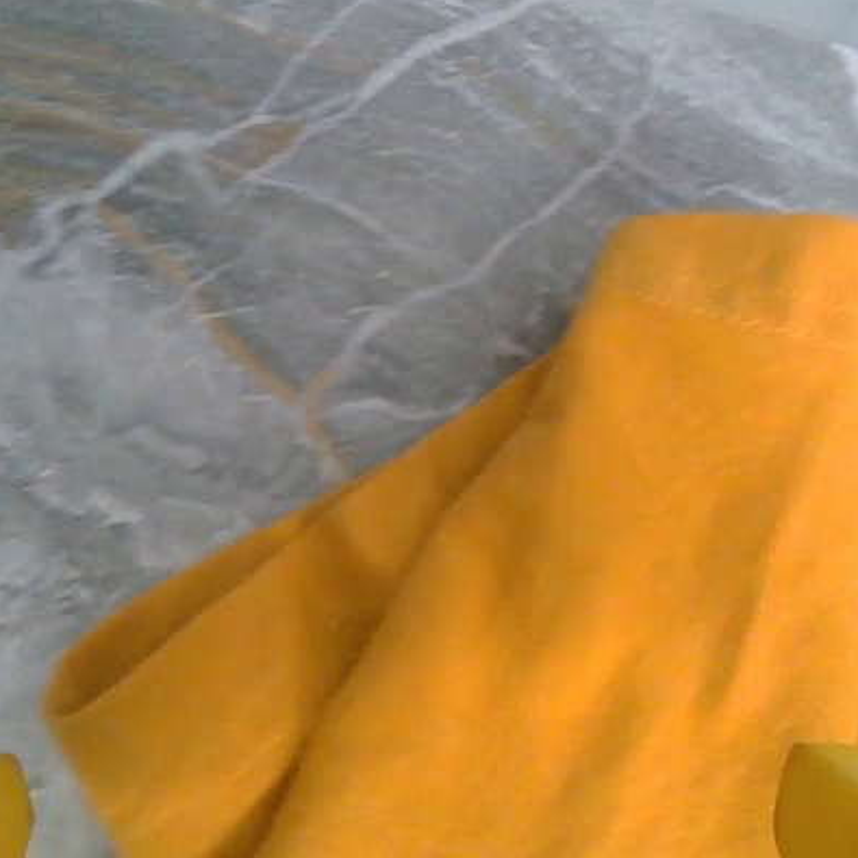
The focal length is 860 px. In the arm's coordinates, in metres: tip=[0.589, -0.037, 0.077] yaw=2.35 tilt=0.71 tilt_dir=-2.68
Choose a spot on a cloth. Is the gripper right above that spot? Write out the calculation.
Cloth: pixel (450, 737)
Spot straight below the gripper: (340, 764)
Offset right in the picture ≈ 0.018 m
Offset up in the picture ≈ 0.004 m
Picture right, in the arm's axes = (cos(yaw), sin(yaw)) = (cos(2.35), sin(2.35)) = (-0.703, 0.711)
Picture up, in the arm's axes = (-sin(yaw), cos(yaw)) = (-0.711, -0.703)
Move = offset right × picture right + offset up × picture up = 0.018 × (-0.703, 0.711) + 0.004 × (-0.711, -0.703) = (-0.015, 0.010) m
New position = tip + move = (0.589, -0.037) + (-0.015, 0.010) = (0.574, -0.027) m
Length of the move = √((-0.015)² + 0.010²) = 0.018 m
Lined up (within 0.02 m)? 0.018 < 0.02, so yes
